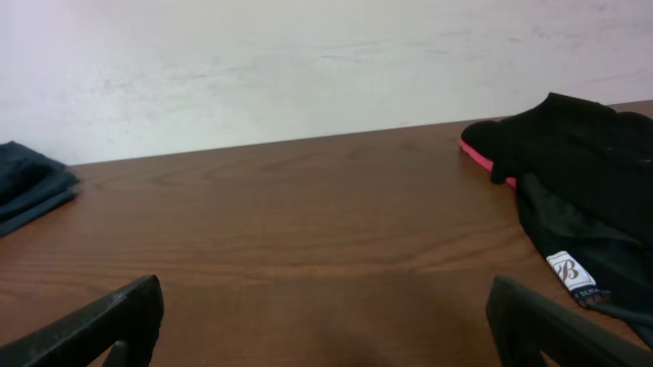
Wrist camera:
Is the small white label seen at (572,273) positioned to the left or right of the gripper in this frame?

Right.

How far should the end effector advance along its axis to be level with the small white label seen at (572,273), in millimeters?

Approximately 150 mm.

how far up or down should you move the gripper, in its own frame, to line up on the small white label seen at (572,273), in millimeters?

115 mm down.

